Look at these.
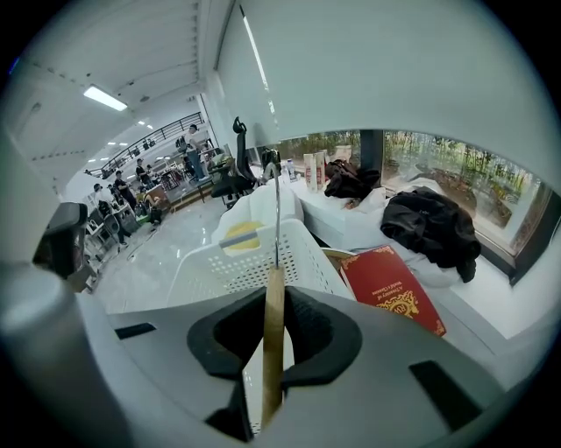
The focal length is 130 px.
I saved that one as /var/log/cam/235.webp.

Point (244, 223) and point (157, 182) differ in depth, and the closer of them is point (244, 223).
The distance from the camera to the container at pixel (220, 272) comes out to 0.28 metres.
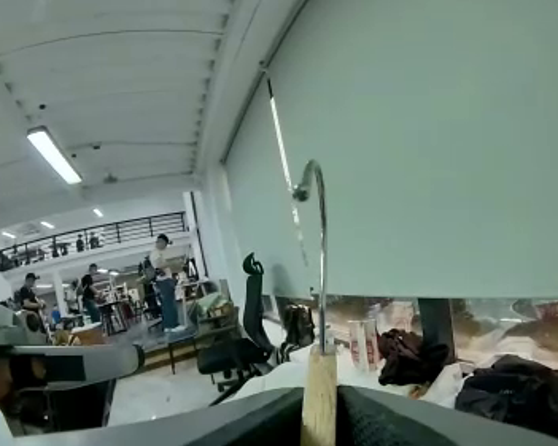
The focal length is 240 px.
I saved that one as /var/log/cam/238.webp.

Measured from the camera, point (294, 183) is 1.59 metres away.
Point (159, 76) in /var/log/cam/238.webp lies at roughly 2.10 metres from the camera.
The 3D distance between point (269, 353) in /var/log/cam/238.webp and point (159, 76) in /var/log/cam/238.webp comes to 2.64 metres.
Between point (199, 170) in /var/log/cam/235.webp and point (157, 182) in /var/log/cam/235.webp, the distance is 2.29 metres.
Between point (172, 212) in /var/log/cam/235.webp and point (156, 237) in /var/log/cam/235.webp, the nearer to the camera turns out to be point (156, 237) in /var/log/cam/235.webp.
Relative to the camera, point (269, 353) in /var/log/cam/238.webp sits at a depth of 1.75 metres.
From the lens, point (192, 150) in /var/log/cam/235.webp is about 3.14 metres away.
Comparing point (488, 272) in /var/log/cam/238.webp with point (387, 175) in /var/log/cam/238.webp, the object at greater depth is point (387, 175) in /var/log/cam/238.webp.
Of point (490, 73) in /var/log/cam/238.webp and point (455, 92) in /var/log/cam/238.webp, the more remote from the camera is point (455, 92) in /var/log/cam/238.webp.
